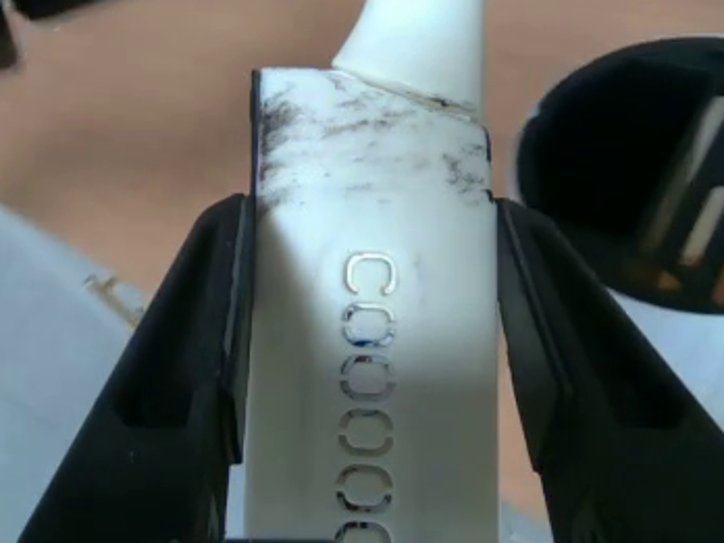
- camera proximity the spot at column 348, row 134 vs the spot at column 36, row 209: the spot at column 348, row 134
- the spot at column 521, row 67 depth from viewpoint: 616 mm
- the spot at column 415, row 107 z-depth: 128 mm
